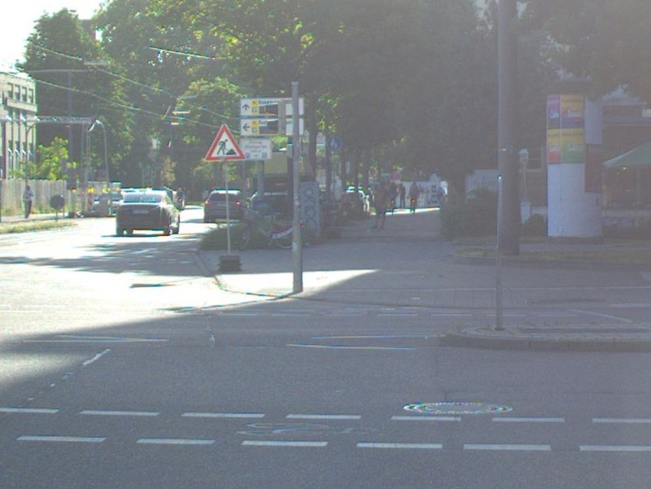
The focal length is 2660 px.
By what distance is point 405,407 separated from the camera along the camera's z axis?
1915 centimetres

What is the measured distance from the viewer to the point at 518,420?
18265 millimetres

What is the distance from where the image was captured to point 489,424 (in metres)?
18.0

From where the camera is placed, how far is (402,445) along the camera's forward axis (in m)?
16.5

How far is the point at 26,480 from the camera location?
46.6 ft

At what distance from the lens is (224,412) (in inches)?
729

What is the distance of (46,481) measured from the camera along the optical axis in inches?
571

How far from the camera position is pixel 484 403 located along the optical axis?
1946 centimetres
